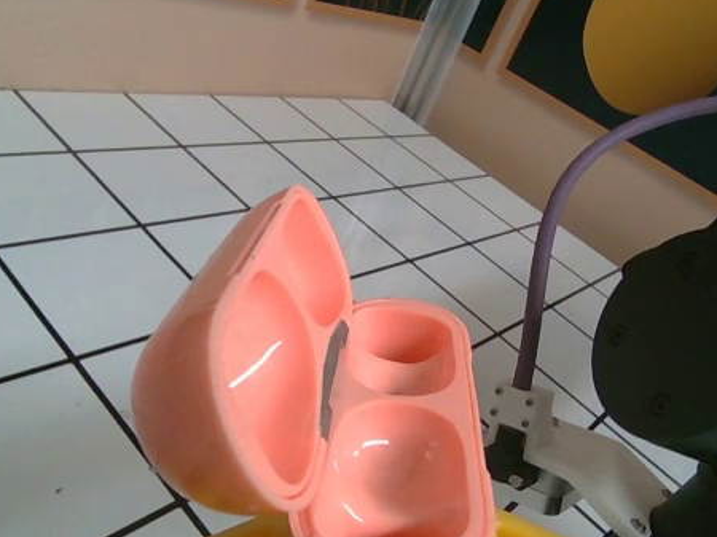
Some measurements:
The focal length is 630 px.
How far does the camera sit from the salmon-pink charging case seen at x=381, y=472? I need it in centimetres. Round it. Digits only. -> 7
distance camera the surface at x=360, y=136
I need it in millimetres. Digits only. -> 752
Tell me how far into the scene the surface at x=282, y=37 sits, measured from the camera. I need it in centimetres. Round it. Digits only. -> 71
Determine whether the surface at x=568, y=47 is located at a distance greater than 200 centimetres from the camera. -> no
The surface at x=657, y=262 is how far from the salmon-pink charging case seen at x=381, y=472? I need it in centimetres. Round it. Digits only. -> 13
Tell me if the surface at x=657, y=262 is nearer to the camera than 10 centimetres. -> no
